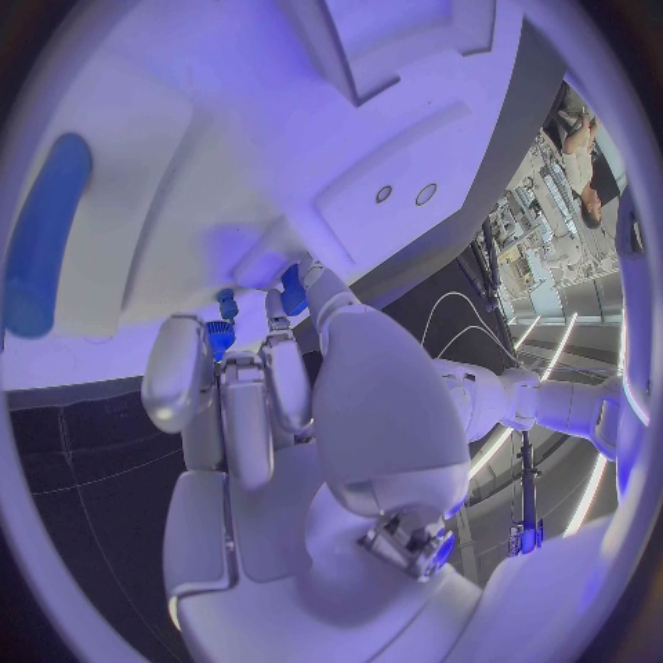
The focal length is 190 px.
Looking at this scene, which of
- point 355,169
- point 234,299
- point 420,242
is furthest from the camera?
point 420,242

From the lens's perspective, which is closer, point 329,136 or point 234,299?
point 329,136

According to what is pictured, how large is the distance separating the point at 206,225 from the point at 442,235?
32.9 cm

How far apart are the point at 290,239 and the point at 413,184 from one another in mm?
94

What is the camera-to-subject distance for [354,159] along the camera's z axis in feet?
0.280

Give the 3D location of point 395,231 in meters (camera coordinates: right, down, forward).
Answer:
(0.067, -0.078, 0.164)

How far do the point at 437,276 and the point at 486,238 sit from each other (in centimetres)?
21.8

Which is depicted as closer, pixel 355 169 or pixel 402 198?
pixel 355 169

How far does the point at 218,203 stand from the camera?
0.070 m

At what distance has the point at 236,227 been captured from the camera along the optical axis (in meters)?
0.088

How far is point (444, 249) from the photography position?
345mm

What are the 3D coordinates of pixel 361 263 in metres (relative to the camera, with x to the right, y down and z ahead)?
(0.037, -0.058, 0.191)

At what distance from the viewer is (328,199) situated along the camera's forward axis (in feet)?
0.320

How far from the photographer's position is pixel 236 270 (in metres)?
0.113

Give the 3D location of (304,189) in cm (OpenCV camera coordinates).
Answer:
(-1.2, -6.2, 9.0)

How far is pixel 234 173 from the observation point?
2.46 inches

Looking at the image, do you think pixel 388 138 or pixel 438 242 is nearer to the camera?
pixel 388 138

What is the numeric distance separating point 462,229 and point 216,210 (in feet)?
1.310

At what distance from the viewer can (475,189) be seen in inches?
6.92

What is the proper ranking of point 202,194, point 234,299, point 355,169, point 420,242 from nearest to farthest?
1. point 202,194
2. point 355,169
3. point 234,299
4. point 420,242

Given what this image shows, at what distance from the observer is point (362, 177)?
0.090 m

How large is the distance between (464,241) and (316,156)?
0.483 meters

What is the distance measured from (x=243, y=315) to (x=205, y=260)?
0.298 ft
